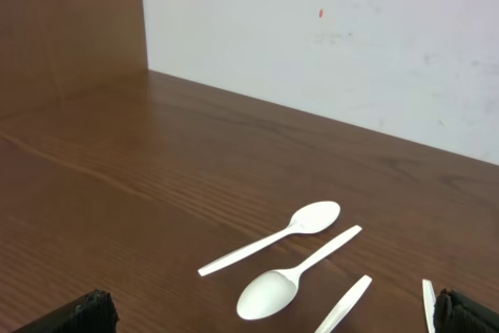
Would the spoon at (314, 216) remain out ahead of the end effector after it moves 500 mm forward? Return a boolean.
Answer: false
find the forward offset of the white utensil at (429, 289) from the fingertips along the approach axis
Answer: 6.9 in
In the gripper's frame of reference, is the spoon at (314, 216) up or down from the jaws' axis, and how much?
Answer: down by 4.6 in
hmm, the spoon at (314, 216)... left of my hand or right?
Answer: right
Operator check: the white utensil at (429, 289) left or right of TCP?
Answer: right
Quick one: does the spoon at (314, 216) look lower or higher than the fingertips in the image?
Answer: higher
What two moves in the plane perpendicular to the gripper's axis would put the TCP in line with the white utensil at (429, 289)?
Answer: right by 5.8 in, then down by 6.0 in
